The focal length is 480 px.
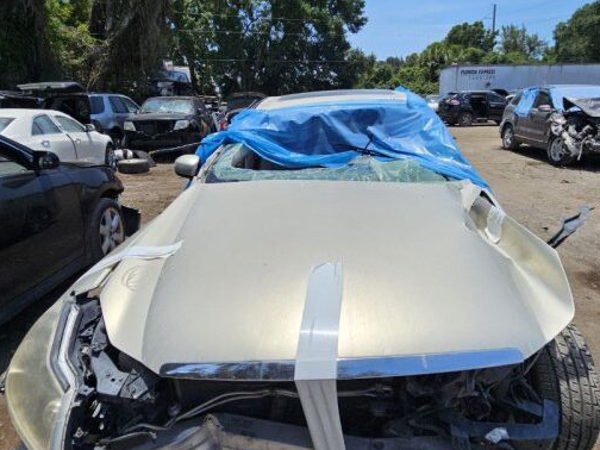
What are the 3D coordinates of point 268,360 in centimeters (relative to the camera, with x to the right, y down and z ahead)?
(-10, 44, 161)

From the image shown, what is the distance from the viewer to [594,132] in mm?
9618

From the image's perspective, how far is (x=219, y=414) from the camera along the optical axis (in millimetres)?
1718

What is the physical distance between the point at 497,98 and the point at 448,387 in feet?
73.5

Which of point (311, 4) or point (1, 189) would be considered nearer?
point (1, 189)

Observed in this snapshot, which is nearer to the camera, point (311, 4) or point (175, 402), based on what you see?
point (175, 402)

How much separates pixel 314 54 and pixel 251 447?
34.4 meters

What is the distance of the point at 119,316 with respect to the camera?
1.95 meters

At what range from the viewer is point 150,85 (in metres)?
23.8

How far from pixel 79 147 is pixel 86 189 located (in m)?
4.99

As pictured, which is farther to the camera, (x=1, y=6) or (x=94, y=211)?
(x=1, y=6)

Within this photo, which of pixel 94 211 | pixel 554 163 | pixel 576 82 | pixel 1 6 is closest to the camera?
pixel 94 211

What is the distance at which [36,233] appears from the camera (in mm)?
3549

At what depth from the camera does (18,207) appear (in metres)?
3.39

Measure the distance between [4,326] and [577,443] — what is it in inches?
150

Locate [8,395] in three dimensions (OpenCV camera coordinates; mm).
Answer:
(-1095, 642, 1871)

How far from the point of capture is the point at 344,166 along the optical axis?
10.7 ft

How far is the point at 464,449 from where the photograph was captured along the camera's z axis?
159 cm

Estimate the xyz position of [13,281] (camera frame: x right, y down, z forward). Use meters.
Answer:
(-1.92, 0.38, 3.31)

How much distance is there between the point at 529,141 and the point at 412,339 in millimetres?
11338

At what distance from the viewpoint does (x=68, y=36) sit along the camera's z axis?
2066 centimetres

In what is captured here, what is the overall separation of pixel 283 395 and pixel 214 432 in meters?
0.26

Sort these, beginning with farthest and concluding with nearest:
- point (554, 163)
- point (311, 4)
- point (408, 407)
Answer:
point (311, 4)
point (554, 163)
point (408, 407)
